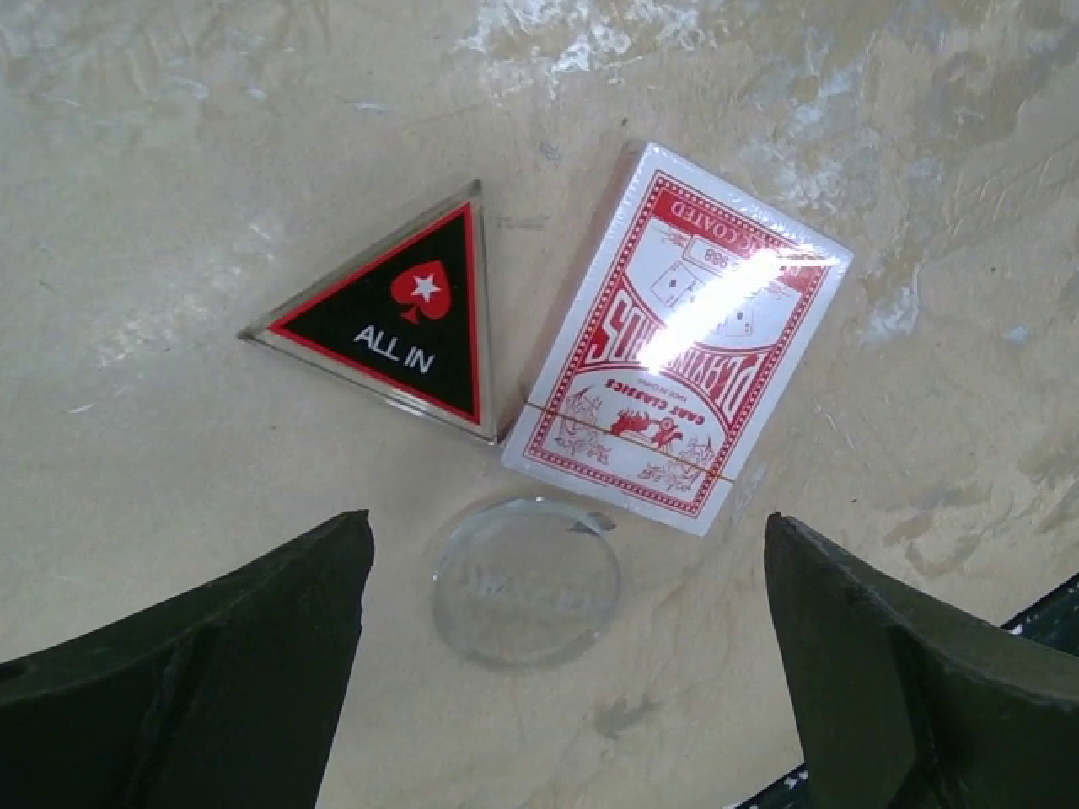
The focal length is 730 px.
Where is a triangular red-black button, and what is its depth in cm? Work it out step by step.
Pixel: (383, 324)
Edges: (254, 326), (485, 312)
Size in pixels = √((485 - 254)² + (326 - 312)²) = 231 px
True size ≈ 5.6 cm
Depth = focal length · true size / size in pixels = 730 · 5.6 / 231 = 17.7 cm
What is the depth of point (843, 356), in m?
0.223
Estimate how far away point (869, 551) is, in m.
0.251
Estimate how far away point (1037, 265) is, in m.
0.228
